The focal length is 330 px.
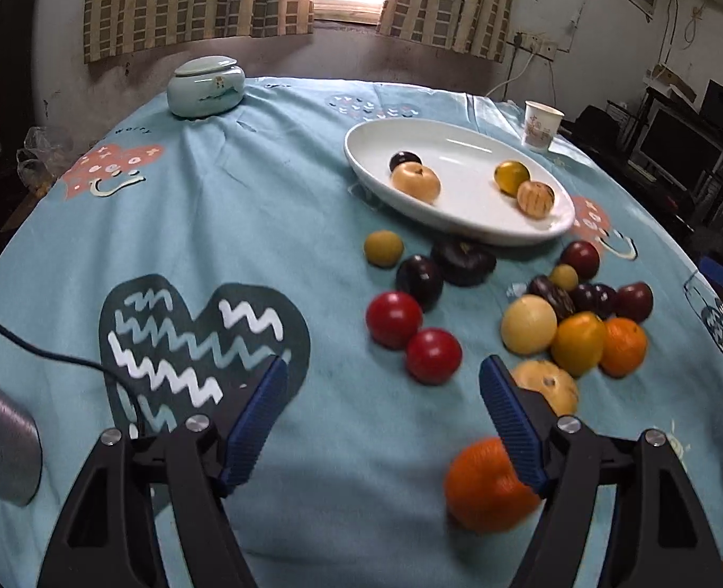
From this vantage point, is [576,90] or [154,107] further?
[576,90]

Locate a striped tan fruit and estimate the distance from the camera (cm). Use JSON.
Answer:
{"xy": [536, 199], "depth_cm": 28.2}

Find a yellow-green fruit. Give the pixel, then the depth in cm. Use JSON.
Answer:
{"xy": [511, 177], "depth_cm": 31.2}

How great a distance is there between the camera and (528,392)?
8.7cm

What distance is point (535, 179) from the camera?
347 mm

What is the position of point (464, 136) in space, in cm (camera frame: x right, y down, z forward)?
(13.9, -21.4, 39.2)

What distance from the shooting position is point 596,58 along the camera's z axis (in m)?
0.875

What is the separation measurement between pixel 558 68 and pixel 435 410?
151.8cm

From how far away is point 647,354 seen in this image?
19.9 cm

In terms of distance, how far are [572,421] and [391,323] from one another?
0.119m

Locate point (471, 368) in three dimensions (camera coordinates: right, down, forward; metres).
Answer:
(0.066, 0.046, 0.185)

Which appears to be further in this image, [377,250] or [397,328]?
[377,250]

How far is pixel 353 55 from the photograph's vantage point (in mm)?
914

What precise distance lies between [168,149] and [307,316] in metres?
0.320

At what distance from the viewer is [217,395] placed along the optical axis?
15.2cm

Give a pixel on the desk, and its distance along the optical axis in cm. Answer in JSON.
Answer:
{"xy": [286, 234], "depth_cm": 24.5}

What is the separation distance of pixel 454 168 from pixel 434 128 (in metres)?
0.082

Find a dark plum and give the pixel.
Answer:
[405, 159]

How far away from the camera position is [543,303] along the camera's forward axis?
18.5 centimetres

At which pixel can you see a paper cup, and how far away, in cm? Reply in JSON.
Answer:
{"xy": [541, 125], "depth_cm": 44.0}

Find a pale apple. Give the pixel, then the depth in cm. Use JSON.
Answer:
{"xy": [417, 181], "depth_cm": 25.8}

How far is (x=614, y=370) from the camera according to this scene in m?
0.177

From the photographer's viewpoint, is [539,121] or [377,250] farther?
[539,121]
